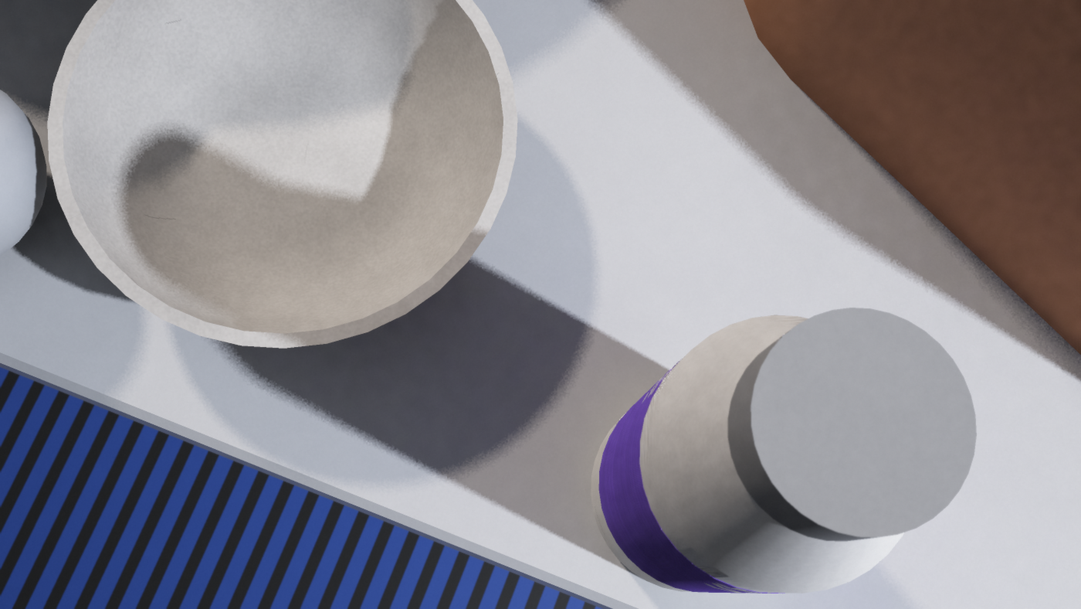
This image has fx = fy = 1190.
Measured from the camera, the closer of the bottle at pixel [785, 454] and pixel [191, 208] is the bottle at pixel [785, 454].
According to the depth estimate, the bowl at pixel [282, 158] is 271 mm from the camera.
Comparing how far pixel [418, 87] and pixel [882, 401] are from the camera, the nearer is pixel [882, 401].
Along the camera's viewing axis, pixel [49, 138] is 243 mm out.
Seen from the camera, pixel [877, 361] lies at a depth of 156 mm.
